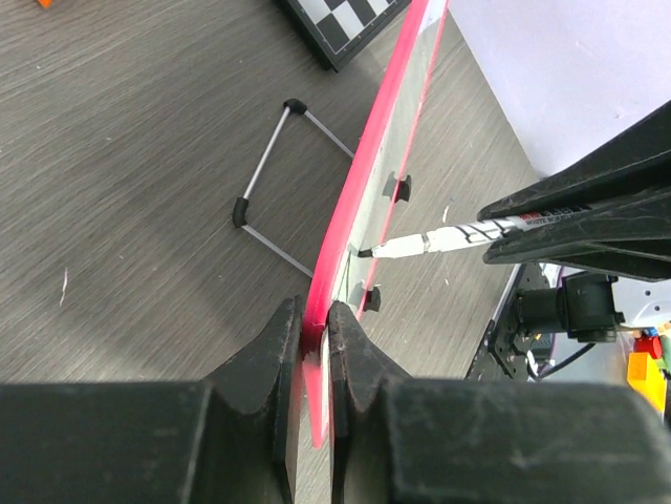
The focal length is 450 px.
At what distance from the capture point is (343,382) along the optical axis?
3.20 inches

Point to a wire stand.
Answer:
[279,179]

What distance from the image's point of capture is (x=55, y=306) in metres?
0.286

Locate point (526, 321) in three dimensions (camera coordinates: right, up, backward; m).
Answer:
(0.265, -0.097, -0.637)

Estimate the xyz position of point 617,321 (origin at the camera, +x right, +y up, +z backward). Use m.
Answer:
(0.325, -0.081, -0.530)

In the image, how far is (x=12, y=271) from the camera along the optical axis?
10.76 inches

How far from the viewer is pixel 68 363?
285 millimetres

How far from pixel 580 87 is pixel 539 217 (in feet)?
2.181

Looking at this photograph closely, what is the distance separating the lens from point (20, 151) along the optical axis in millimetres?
288

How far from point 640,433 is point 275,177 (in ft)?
1.335

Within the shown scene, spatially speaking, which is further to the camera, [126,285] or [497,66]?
[497,66]

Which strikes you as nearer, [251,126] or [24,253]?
[24,253]

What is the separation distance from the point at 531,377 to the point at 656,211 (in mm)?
560

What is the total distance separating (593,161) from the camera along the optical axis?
0.170m

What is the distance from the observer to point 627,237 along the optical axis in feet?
0.528

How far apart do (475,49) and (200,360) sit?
66.1cm

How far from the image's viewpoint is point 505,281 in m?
0.665

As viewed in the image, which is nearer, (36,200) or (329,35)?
(36,200)
